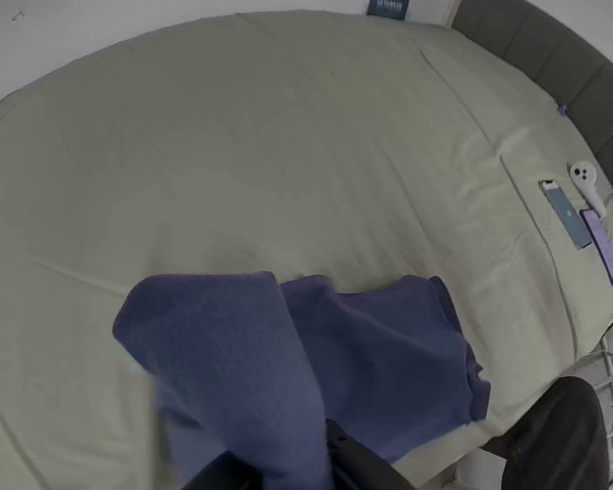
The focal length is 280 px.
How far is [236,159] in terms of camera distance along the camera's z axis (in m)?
0.329

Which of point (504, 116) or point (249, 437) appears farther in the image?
point (504, 116)

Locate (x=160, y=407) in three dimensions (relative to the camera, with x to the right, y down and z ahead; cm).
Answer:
(-12.2, 12.9, 18.7)

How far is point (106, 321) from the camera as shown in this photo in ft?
0.708

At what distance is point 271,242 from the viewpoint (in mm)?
277

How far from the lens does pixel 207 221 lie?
281 millimetres

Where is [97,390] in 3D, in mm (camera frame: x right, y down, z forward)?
(-188, 120, 183)

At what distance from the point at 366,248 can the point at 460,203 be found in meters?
0.167

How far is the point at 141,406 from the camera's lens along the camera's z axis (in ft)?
0.604

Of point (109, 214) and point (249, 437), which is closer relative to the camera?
point (249, 437)

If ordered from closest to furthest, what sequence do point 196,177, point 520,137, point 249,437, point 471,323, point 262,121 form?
point 249,437, point 471,323, point 196,177, point 262,121, point 520,137

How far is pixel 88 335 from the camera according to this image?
0.206 metres

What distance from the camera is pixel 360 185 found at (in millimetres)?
330

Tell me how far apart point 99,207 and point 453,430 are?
446mm

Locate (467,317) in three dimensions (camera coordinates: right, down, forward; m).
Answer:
(0.171, 0.070, 0.263)

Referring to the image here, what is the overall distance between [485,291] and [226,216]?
29.8 centimetres

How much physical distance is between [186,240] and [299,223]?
11.5 centimetres

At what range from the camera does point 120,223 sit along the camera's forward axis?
27.1 cm

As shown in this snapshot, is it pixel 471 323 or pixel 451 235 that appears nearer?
pixel 471 323

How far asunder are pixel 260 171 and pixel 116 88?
396 mm

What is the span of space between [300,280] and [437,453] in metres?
0.205

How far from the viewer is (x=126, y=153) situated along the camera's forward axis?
0.325 meters

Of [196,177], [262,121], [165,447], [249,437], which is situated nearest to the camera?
[249,437]
